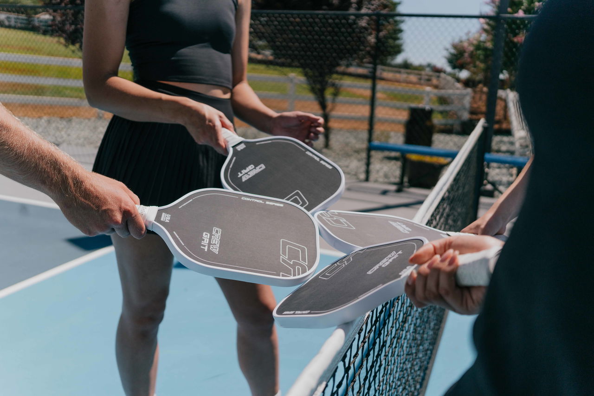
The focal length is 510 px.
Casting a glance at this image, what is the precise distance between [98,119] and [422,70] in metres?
6.78

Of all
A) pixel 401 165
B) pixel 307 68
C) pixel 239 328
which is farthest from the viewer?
pixel 307 68

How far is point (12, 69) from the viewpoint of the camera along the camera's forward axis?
33.2 ft

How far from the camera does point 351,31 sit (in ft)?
29.6

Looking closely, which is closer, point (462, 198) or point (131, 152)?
point (131, 152)

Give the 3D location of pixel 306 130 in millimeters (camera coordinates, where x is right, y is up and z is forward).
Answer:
(33, 244, 1850)

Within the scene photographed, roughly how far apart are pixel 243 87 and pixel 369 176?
5371mm

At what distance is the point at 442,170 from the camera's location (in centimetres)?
827

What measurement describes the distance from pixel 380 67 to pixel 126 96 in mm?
8736

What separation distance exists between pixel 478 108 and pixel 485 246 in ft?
26.8

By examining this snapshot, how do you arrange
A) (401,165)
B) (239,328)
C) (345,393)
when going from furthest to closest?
(401,165) > (239,328) > (345,393)

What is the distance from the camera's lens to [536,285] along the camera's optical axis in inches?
24.6

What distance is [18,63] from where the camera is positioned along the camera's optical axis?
1002cm

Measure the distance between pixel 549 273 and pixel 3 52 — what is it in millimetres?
10849

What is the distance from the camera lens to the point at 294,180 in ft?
5.16

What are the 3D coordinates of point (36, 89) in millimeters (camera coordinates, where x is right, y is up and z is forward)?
(-5258, 2182, 10352)

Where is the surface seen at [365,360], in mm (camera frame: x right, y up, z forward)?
(156, -367, 1162)

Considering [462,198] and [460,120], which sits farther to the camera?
[460,120]

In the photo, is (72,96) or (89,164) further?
(72,96)

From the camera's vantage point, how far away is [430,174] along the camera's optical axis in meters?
6.60

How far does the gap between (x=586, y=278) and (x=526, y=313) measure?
3.4 inches

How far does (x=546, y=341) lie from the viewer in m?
0.65

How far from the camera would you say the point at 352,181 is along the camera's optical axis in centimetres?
709
